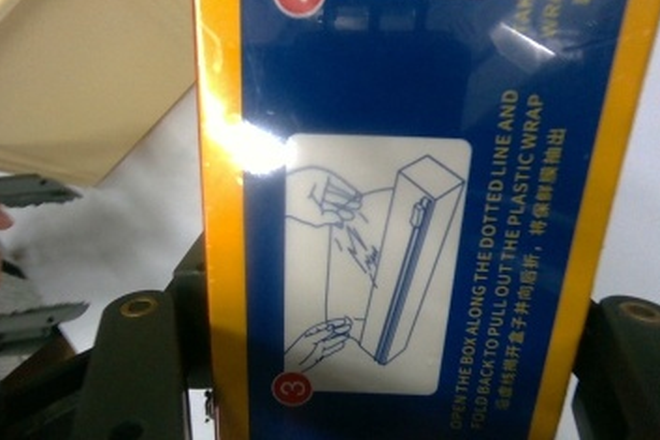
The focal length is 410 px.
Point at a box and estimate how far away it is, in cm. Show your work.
Pixel: (416, 115)
Edges: (206, 214), (608, 214)
Span in pixels = 608 - 206 = 402 px
Real span ~ 6.4 cm
Distance from the camera = focal length * real span / span in pixels = 410 * 6.4 / 402 = 6.5 cm
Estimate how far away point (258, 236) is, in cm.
6.7
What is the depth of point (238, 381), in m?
0.07
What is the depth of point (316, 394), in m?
0.07
